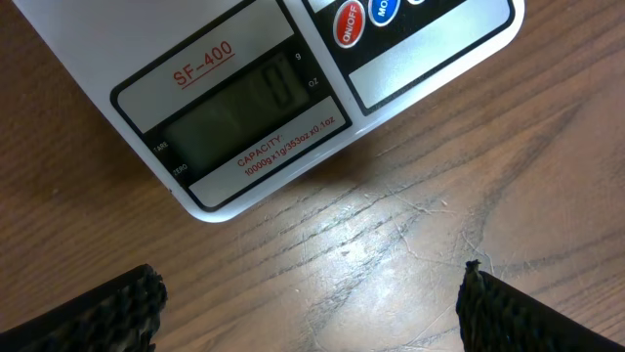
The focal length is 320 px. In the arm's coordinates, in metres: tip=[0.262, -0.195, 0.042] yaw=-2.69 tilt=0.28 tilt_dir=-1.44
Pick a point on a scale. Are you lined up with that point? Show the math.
Scale: at (239, 86)
Where the gripper would land: (301, 226)
Gap right in the picture ≈ -0.024 m
Gap up in the picture ≈ 0.061 m
Picture right, in the arm's axes = (cos(yaw), sin(yaw)) = (cos(-2.69), sin(-2.69)) = (-0.900, -0.436)
Picture up, in the arm's axes = (-sin(yaw), cos(yaw)) = (0.436, -0.900)
Move = gap right × picture right + gap up × picture up = -0.024 × (-0.900, -0.436) + 0.061 × (0.436, -0.900) = (0.048, -0.044) m
Goal = tip + move = (0.262, -0.195) + (0.048, -0.044) = (0.310, -0.239) m
Distance to move = √(0.048² + (-0.044)²) = 0.065 m
Lined up (within 0.02 m)? 0.065 ≥ 0.02, so no
